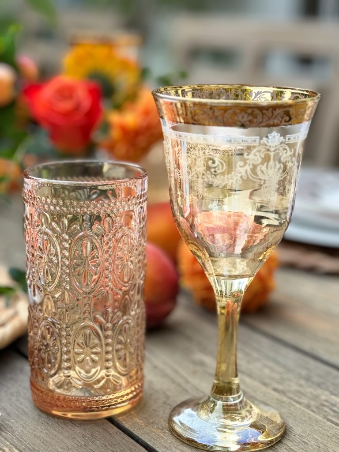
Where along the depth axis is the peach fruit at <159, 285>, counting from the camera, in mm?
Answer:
652 mm
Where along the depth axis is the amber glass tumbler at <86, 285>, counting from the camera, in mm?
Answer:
530 mm
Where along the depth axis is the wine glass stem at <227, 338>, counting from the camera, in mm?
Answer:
532 mm
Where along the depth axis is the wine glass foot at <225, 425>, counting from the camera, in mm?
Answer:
522 mm
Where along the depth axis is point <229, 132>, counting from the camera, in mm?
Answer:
468 mm
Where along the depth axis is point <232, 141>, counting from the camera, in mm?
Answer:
471 mm
